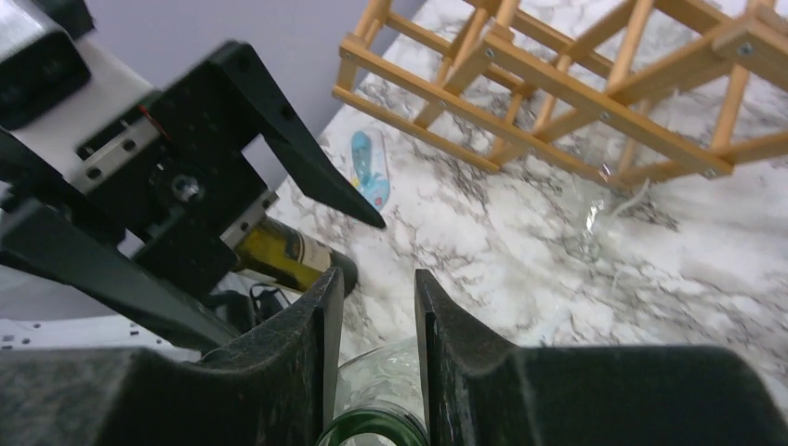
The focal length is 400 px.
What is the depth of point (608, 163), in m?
0.418
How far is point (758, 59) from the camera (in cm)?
21.6
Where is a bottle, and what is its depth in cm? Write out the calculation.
Position in the image: (282, 259)
Endpoints: (287, 288), (306, 236)
Apparent span = √((306 - 287)² + (288 - 236)²) = 55 px
Real span ≈ 6.7 cm
Depth = focal length × real span / apparent span = 400 × 6.7 / 55 = 48.7 cm
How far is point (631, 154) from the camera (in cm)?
41.9
